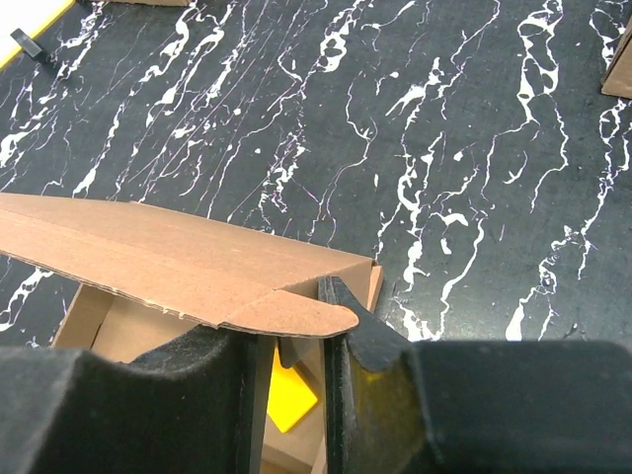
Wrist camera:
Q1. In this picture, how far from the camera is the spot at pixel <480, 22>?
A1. 30.8cm

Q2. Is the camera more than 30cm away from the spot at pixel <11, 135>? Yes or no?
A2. Yes

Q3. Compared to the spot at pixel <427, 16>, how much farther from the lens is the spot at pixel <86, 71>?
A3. 8.8cm

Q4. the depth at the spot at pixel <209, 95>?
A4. 35.3cm

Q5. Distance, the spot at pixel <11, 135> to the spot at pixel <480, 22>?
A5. 46.9cm

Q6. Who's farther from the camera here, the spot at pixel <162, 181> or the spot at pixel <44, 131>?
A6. The spot at pixel <44, 131>

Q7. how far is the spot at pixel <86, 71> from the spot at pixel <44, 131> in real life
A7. 7.8cm

